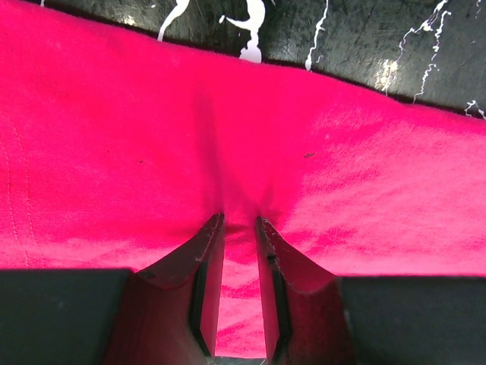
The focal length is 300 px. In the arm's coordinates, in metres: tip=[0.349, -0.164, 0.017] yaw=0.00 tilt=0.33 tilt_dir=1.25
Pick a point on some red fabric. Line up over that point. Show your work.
Red fabric: pixel (134, 136)
Where the gripper would land: (239, 219)
Offset right in the picture: about -0.044 m
Offset up in the picture: about 0.047 m
Picture right, in the arm's axes = (cos(yaw), sin(yaw)) = (cos(0.00), sin(0.00)) = (1.000, 0.000)
Picture up, in the arm's axes = (-sin(yaw), cos(yaw)) = (0.000, 1.000)
Move = offset right * picture right + offset up * picture up = -0.044 * (1.000, 0.000) + 0.047 * (0.000, 1.000) = (-0.044, 0.047) m
Target = tip + move = (0.349, -0.164) + (-0.044, 0.047) = (0.305, -0.117) m
Distance to move = sqrt((-0.044)^2 + 0.047^2) = 0.064 m
Lined up before moving (within 0.02 m)? 0.064 >= 0.02, so no
